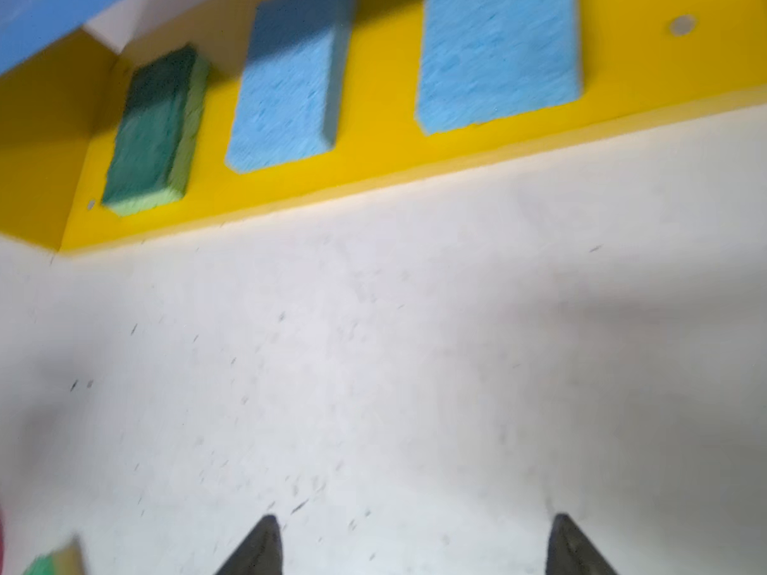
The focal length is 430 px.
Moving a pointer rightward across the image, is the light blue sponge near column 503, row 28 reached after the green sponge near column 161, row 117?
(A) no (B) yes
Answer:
(B)
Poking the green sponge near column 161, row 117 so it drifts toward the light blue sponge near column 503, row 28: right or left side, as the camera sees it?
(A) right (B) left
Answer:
(B)
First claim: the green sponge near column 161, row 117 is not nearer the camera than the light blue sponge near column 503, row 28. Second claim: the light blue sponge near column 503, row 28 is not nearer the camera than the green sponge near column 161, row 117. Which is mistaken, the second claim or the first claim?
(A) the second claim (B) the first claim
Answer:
(A)
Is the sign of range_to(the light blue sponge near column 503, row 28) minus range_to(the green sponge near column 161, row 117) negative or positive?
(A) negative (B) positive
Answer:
(A)
